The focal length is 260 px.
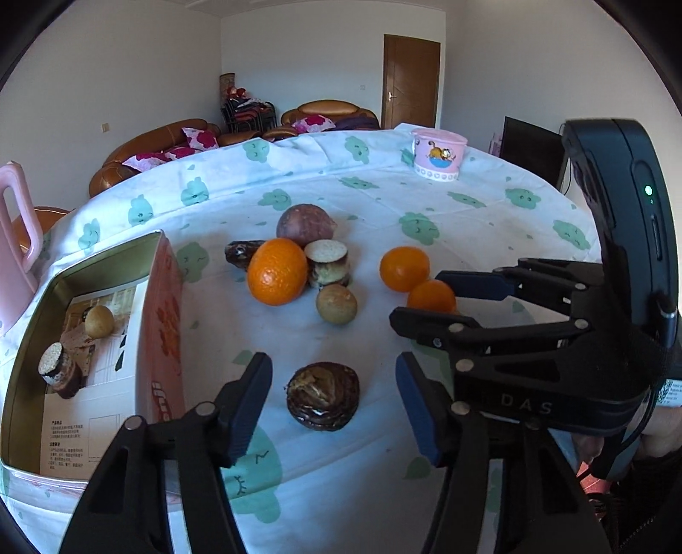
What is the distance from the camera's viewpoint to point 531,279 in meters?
0.123

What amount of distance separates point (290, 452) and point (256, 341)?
2.93 inches

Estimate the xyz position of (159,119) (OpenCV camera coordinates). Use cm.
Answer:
(-201.3, -199.3, 199.8)

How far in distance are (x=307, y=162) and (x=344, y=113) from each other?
3.485 m

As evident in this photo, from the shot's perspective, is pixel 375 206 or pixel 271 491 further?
pixel 375 206

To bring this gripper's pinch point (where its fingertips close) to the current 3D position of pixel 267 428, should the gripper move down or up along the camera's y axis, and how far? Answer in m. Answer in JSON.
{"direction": "down", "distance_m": 0.036}

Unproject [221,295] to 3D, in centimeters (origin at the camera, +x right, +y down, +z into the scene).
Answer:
(-8.7, 0.3, 19.1)

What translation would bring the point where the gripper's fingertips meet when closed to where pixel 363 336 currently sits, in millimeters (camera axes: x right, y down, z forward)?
(19, -7, 34)

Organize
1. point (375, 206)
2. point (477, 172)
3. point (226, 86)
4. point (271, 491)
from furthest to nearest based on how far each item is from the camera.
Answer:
point (226, 86)
point (477, 172)
point (375, 206)
point (271, 491)

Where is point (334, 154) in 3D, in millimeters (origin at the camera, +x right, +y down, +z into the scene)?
(2, -233, 401)

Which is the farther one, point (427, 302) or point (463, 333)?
point (427, 302)

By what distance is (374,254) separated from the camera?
0.754 feet

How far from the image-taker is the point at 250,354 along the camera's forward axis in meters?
0.153

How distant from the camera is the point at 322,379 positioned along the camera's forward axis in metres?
0.118

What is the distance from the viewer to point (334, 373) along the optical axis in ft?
0.400

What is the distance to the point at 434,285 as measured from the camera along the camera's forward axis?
0.158 meters

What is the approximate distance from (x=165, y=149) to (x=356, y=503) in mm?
2975

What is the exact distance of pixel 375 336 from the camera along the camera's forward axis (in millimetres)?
164

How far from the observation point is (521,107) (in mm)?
1353

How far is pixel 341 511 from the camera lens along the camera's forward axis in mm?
87

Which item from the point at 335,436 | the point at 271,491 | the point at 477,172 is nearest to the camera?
the point at 271,491

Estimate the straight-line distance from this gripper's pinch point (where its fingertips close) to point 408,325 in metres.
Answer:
0.046

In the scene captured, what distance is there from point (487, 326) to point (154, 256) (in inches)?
9.68

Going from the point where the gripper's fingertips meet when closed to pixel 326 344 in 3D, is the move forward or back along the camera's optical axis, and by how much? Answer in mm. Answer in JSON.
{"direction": "forward", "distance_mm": 29}

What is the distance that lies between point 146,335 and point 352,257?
0.172m

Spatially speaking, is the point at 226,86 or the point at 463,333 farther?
the point at 226,86

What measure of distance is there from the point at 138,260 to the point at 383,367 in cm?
22.7
